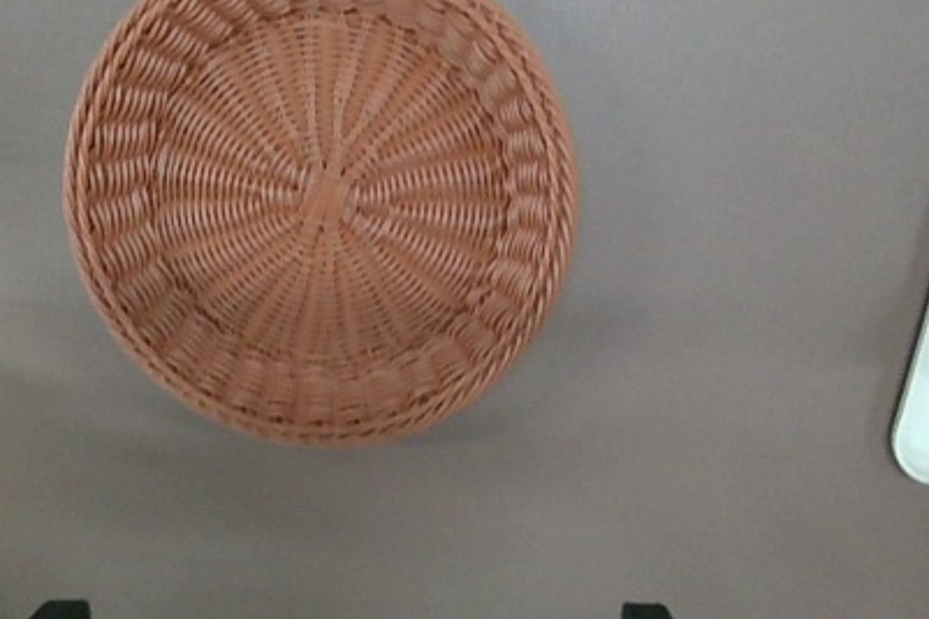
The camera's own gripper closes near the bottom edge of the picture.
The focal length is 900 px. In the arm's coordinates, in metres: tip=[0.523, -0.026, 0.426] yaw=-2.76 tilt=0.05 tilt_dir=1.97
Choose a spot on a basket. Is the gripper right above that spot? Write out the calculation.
Basket: at (323, 172)
Going straight down, the gripper lands at: (406, 270)
Gap right in the picture ~ -0.050 m
Gap up in the picture ~ 0.061 m
Picture right, in the arm's axes = (cos(yaw), sin(yaw)) = (cos(-2.76), sin(-2.76)) = (-0.928, -0.372)
Picture up, in the arm's axes = (-sin(yaw), cos(yaw)) = (0.372, -0.928)
Move = gap right * picture right + gap up * picture up = -0.050 * (-0.928, -0.372) + 0.061 * (0.372, -0.928) = (0.069, -0.038) m
New position = tip + move = (0.523, -0.026) + (0.069, -0.038) = (0.592, -0.064) m
Distance to move = sqrt(0.069**2 + (-0.038)**2) = 0.079 m
Lined up (within 0.02 m)? 0.079 >= 0.02, so no
